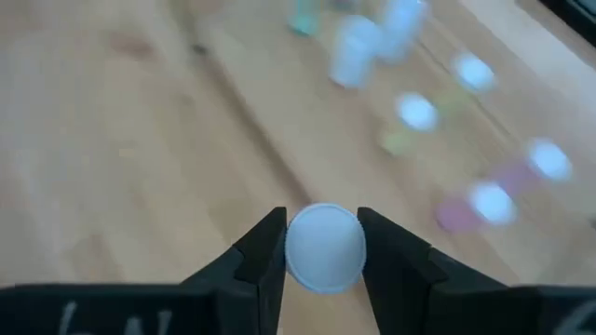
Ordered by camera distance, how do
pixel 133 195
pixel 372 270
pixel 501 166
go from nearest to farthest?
pixel 372 270
pixel 501 166
pixel 133 195

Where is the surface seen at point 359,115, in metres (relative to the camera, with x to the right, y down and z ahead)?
(0.060, -0.048, 0.293)

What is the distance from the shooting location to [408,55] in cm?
31.8

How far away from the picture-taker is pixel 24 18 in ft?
1.214

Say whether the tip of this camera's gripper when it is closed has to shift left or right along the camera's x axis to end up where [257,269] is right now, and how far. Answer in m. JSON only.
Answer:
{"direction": "left", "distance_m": 0.019}

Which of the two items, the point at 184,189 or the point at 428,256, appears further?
the point at 184,189

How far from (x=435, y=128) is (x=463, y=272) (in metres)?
0.255

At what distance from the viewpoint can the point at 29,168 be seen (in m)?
0.310

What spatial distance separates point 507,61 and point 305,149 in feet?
0.972

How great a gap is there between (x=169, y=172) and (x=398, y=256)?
11.25 inches

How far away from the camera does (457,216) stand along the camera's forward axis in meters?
0.262

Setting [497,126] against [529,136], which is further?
[529,136]

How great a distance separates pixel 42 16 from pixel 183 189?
0.977 feet

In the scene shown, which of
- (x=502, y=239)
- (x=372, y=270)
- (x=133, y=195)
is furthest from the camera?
(x=133, y=195)

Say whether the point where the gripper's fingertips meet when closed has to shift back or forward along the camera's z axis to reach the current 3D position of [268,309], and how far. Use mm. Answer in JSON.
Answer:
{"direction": "back", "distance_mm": 43}

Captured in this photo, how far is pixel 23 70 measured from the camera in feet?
1.137

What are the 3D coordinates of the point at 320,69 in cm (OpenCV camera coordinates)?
(2.3, -9.9, 30.9)

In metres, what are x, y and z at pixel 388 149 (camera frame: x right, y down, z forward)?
(0.084, -0.016, 0.282)

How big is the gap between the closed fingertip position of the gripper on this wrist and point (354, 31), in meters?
0.199

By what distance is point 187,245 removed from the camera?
290 mm

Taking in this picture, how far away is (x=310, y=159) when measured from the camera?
10.90 inches

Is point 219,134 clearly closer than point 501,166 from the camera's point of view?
No

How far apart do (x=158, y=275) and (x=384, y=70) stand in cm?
29.9

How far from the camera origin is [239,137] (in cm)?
32.8

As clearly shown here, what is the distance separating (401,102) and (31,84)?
0.411 m

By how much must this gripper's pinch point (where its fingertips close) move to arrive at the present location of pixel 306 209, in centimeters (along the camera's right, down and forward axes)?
(-0.8, -0.5, -1.3)

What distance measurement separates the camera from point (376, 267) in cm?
9.0
